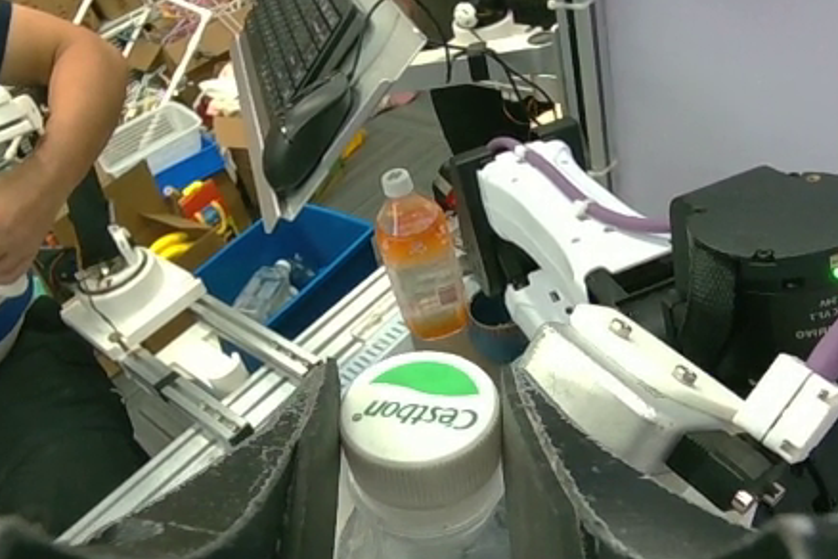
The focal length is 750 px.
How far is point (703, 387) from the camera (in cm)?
17.6
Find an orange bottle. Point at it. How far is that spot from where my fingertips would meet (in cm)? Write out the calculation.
Where the fingertips would meet: at (425, 386), depth: about 14.9 cm
Orange bottle: at (414, 240), depth: about 78.7 cm
Forward = object depth - fingertip depth = 78.7 - 14.9 = 63.8 cm
Right of the fingertips: about -2.0 cm
Down from the fingertips: about -6.4 cm
Distance = sqrt(forward^2 + right^2 + down^2) = sqrt(63.8^2 + (-2.0)^2 + (-6.4)^2) = 64.2 cm
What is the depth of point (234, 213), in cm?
257.9
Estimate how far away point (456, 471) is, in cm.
13.0
